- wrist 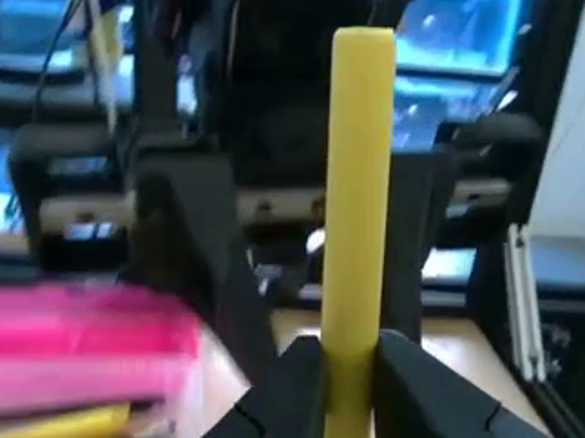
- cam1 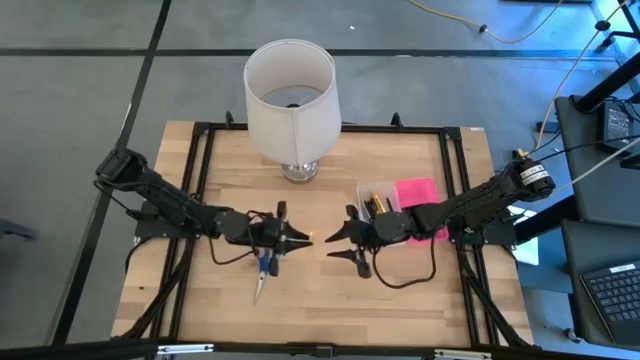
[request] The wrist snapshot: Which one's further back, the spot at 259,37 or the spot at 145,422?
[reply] the spot at 145,422
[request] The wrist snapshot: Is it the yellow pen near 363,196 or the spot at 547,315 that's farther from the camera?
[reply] the spot at 547,315
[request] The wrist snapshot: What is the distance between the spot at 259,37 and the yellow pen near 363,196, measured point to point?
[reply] 0.120 meters
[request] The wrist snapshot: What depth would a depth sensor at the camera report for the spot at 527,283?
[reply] 0.567 meters
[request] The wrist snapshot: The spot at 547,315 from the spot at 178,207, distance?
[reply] 0.540 meters
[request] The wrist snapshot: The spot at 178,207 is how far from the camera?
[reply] 0.189 meters
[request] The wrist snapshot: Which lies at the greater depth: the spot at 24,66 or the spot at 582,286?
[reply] the spot at 24,66
